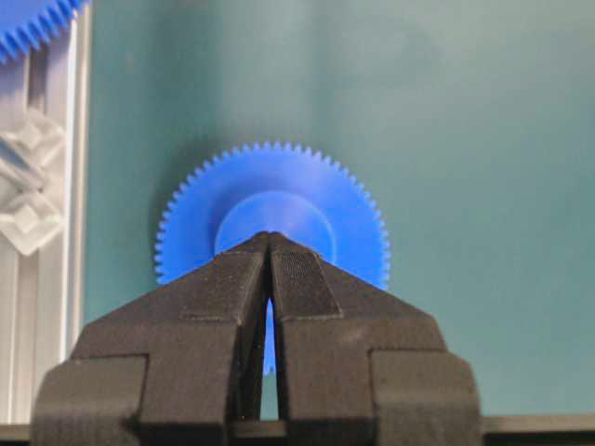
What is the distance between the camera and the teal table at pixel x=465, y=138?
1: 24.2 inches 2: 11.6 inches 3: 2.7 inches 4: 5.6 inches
2
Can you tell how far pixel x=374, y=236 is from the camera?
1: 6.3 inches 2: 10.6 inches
2
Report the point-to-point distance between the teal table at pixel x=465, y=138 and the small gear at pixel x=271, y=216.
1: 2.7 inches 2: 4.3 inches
2
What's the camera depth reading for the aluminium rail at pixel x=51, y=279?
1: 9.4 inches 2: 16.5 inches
1
